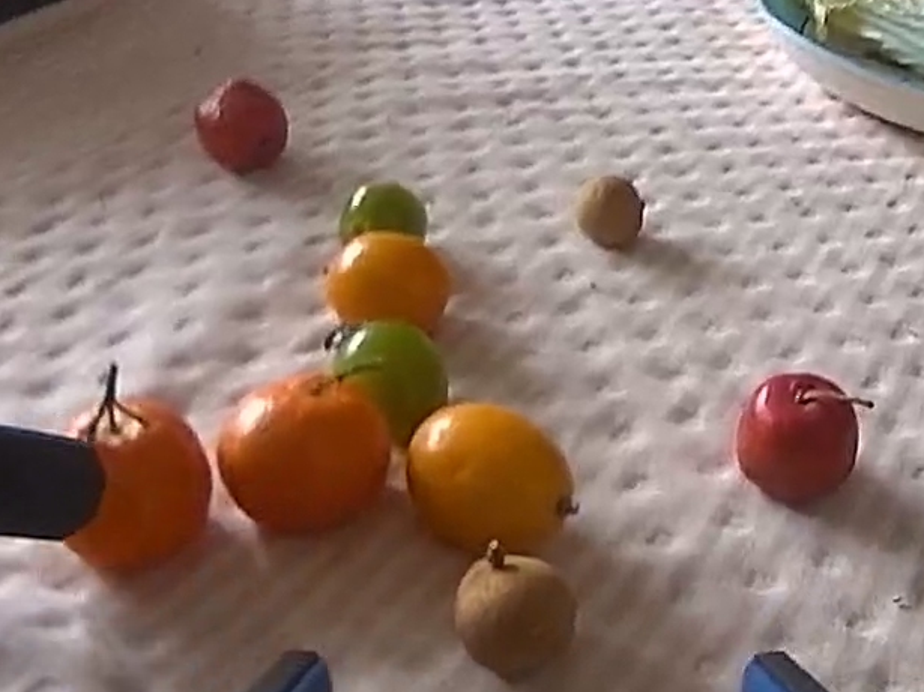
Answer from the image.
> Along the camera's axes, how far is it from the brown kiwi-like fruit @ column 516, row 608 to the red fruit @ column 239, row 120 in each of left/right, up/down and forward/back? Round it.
10 cm left, 14 cm up and 17 cm forward
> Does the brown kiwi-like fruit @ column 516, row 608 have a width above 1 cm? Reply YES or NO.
YES
